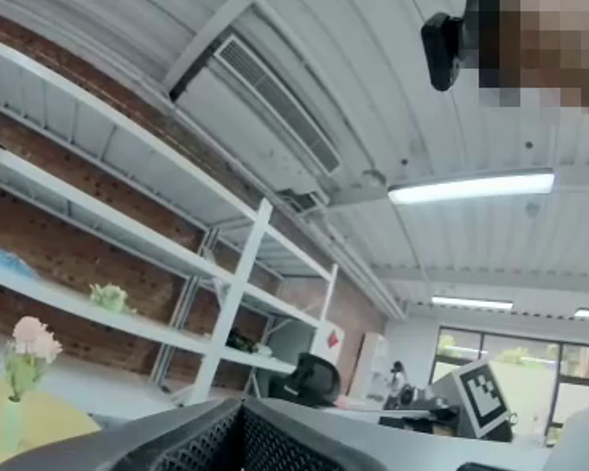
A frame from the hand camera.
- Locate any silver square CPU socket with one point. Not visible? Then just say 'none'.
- none
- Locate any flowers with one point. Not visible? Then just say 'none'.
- (34, 342)
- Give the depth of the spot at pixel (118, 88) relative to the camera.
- 1.44 m
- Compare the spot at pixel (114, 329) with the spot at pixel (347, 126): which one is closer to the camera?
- the spot at pixel (114, 329)
